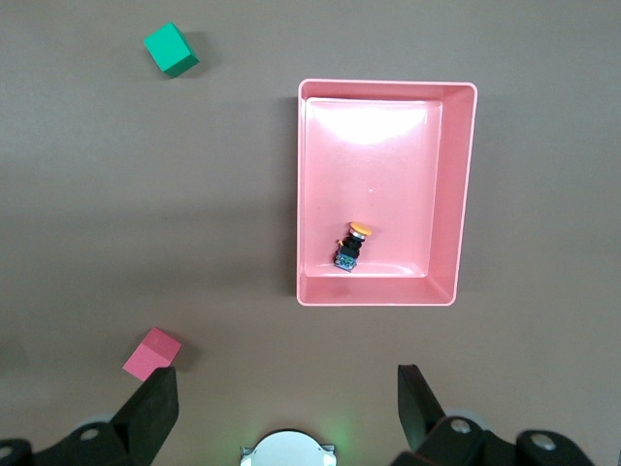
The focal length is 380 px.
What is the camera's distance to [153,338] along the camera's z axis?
2.136ft

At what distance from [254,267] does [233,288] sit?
56 millimetres

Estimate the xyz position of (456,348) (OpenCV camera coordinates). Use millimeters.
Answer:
(270, 213, 701)

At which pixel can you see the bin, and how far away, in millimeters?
(389,90), 541 millimeters

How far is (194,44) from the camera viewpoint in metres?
0.566

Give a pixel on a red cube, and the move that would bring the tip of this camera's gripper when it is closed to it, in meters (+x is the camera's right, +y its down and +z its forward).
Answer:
[152, 354], offset (-0.257, 0.141, 0.460)

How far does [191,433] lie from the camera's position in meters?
0.733

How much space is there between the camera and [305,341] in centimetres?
69.0

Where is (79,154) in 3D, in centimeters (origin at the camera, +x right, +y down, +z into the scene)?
(-37.8, -12.9, 60.1)

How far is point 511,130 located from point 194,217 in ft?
1.779

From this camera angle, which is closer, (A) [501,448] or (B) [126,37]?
(A) [501,448]

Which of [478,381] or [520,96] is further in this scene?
[478,381]

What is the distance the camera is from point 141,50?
567mm

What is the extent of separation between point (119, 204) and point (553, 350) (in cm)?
82.9

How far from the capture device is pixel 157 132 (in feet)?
1.956

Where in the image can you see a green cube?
(171, 49)

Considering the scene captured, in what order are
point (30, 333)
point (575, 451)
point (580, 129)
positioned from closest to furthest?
point (575, 451)
point (580, 129)
point (30, 333)

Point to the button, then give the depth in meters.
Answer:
(351,246), 0.620 meters

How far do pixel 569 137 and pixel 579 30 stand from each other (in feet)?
0.522

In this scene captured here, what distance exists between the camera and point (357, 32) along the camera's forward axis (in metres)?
0.567

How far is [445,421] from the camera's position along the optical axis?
0.107 meters
